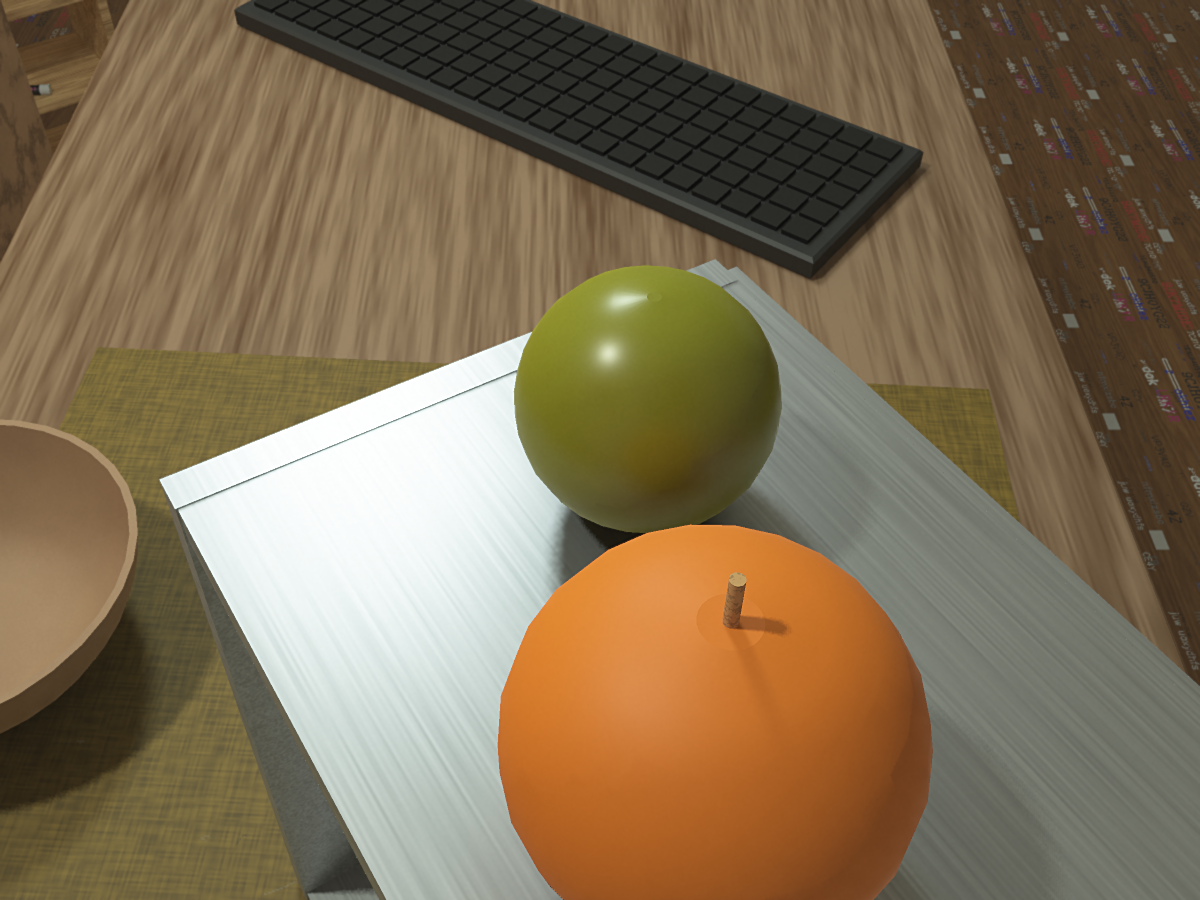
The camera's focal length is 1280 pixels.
what is distance of the surface at 507,283 to the camera
Use a full sentence.
The distance between the lens and the surface at 507,283 is 66.9cm.
Which of the ball near 647,399 and the keyboard near 614,115 is at the greater distance from the camera? Use a full sentence.
Between the ball near 647,399 and the keyboard near 614,115, the object deeper in the scene is the keyboard.
Compare the depth of the surface at 875,573 and the surface at 228,715. Which is farther? Use a full sentence.
Looking at the surface at 875,573 and the surface at 228,715, the one further back is the surface at 228,715.
